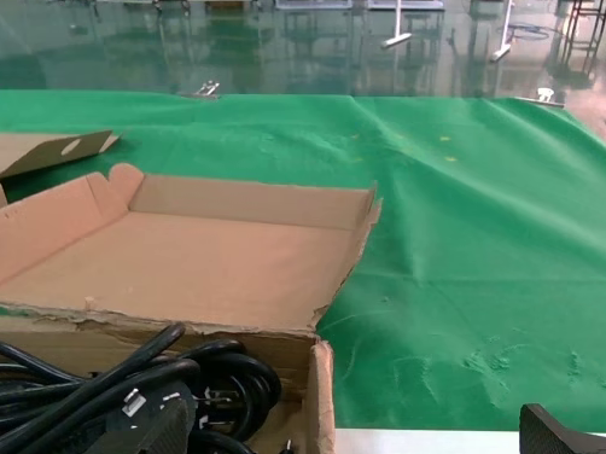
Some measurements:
**In three-dimensional space, how far apart are pixel <280, 85> and pixel <450, 220>? Say it as you would aloud.**
Two hundred fifty-seven centimetres.

**In three-dimensional space, how far apart are pixel <549, 83> and pixel <22, 338>? Say it as you would aloud.**
Three hundred five centimetres.

**In three-dimensional space, how far apart are pixel <376, 216> and pixel <77, 274>? Say it as you would aloud.**
Twenty-two centimetres.

**What is the distance between the camera and pixel <57, 134>? Say it as you would aloud.**
Sixty-three centimetres.

**What's the distance from my viewpoint to pixel <376, 216>? Say it as you would aloud.**
Thirty-three centimetres.

**what is the distance from camera to pixel <549, 83> minus the distance to pixel <22, 338>
Say it as you would aloud.**
Two hundred thirty-nine centimetres.

